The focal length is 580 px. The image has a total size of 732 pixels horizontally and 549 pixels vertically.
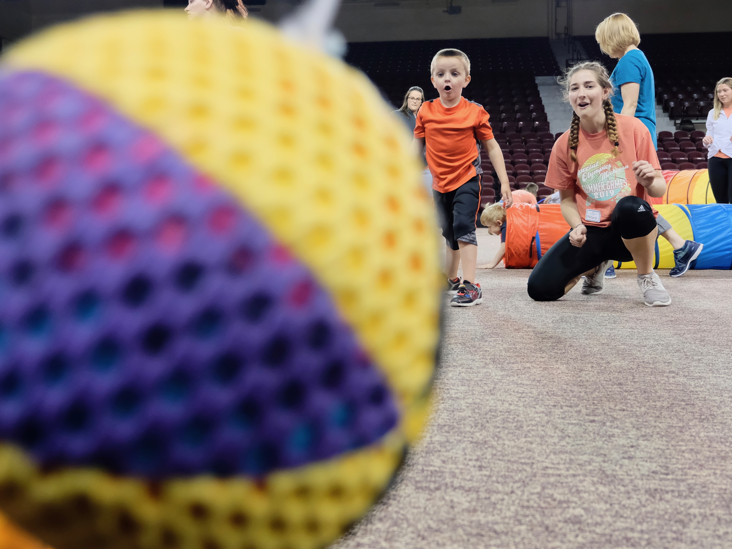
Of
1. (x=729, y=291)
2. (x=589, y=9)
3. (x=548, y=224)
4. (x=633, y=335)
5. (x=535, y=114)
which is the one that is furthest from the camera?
(x=589, y=9)

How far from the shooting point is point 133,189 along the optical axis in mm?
345

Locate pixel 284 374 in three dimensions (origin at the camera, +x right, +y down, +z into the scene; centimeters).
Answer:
(-5, 6, 35)

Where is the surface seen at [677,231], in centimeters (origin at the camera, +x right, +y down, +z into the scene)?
(208, -29, 386)

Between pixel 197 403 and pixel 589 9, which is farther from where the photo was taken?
pixel 589 9

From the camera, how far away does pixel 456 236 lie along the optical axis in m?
2.83

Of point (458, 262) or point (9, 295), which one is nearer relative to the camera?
point (9, 295)

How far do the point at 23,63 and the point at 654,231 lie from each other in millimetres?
2733

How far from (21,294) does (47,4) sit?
17.4m

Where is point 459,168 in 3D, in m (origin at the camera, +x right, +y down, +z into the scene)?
(0.46, -0.52, 2.88)

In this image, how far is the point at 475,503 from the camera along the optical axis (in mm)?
856

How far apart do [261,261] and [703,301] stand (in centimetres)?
285

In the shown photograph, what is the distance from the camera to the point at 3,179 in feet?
1.16

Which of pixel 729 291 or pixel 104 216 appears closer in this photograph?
pixel 104 216

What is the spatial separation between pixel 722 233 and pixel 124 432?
14.1 ft

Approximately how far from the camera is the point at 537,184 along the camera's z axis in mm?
9179

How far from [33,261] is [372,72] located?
14.5 metres

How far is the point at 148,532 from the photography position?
37cm

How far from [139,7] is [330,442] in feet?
1.48

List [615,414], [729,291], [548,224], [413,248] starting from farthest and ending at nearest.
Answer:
[548,224] → [729,291] → [615,414] → [413,248]

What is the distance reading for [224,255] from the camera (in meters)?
0.34

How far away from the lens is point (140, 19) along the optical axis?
0.44 m

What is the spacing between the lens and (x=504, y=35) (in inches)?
618
